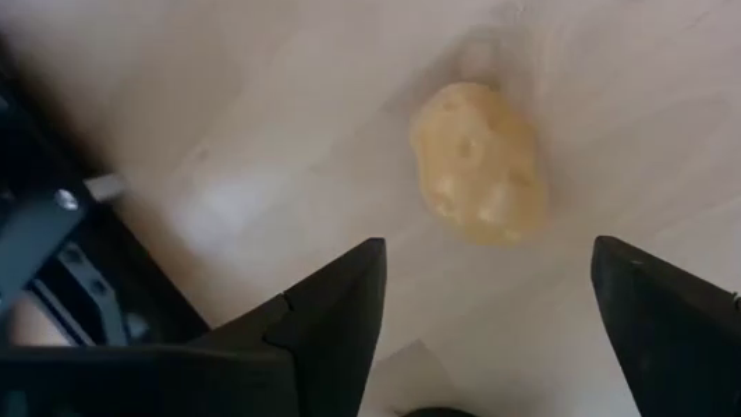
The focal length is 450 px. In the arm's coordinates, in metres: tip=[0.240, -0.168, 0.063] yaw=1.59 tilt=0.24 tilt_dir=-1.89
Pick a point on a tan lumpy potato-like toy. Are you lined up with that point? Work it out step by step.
Tan lumpy potato-like toy: at (481, 180)
Where the gripper would land: (495, 204)
Error right in the image ≈ -0.005 m
Error up in the image ≈ 0.007 m
Image right, in the arm's axes = (cos(yaw), sin(yaw)) = (cos(1.59), sin(1.59)) = (-0.019, 1.000)
Image up, in the arm's axes = (-sin(yaw), cos(yaw)) = (-1.000, -0.019)
Move = error right * image right + error up * image up = -0.005 * (-0.019, 1.000) + 0.007 * (-1.000, -0.019) = (-0.007, -0.005) m
Goal = tip + move = (0.240, -0.168) + (-0.007, -0.005) = (0.233, -0.173) m
Distance to move = sqrt((-0.007)^2 + (-0.005)^2) = 0.009 m
Lined up (within 0.02 m)? 0.009 < 0.02, so yes
